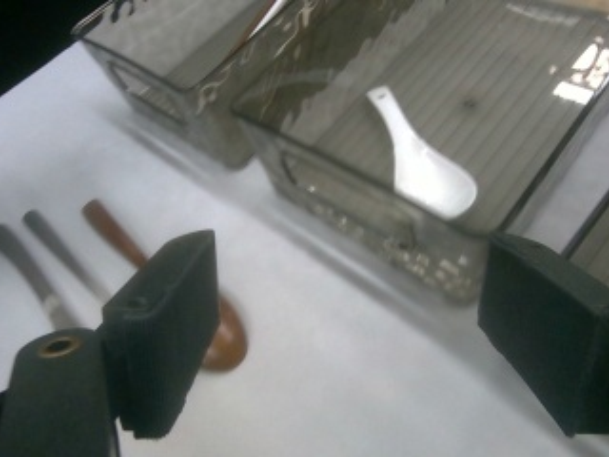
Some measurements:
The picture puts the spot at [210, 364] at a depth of 22.7 cm.
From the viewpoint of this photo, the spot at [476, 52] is 30.5 cm away.
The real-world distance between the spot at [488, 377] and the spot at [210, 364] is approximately 14.3 cm.
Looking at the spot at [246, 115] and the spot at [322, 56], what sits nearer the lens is the spot at [246, 115].
